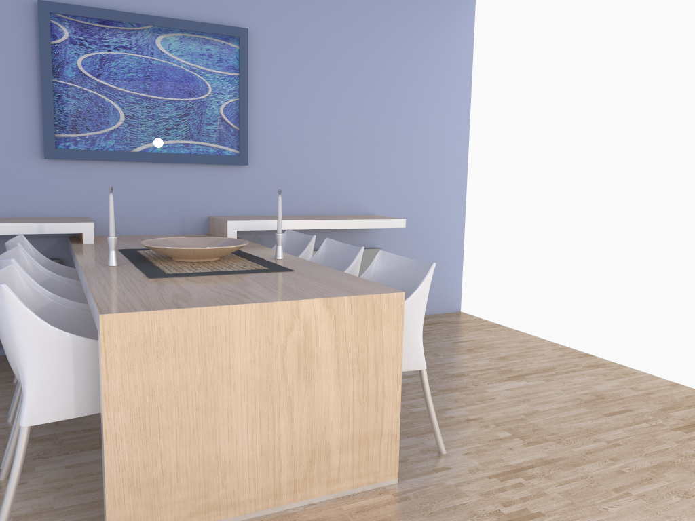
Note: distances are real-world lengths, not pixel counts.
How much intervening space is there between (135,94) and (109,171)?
0.51 metres

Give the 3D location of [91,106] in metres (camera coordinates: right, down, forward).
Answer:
(-1.55, -0.94, 3.65)

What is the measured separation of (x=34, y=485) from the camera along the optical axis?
215 cm

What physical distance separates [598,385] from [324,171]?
2353 millimetres

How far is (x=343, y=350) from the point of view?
6.72 ft

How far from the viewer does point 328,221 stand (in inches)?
159

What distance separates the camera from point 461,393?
318 cm

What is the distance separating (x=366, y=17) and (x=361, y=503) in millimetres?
3562

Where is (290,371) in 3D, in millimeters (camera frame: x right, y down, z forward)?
(-185, 363, 1968)

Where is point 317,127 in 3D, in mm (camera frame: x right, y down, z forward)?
(-216, -976, 4404)

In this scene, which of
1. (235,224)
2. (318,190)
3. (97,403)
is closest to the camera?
(97,403)

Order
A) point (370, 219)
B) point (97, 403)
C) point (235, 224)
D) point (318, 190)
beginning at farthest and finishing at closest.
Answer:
point (318, 190) > point (370, 219) > point (235, 224) > point (97, 403)

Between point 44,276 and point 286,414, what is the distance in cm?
140

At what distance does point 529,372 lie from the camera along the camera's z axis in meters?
3.56

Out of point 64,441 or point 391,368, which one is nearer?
point 391,368

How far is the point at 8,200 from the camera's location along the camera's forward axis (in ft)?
11.7

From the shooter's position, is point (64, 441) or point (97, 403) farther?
point (64, 441)

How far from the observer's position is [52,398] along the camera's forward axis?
1799mm

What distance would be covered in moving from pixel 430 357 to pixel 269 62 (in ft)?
7.52

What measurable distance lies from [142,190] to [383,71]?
2.00m

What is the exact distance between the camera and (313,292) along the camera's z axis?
6.82 ft

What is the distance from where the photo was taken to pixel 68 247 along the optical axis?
372 cm
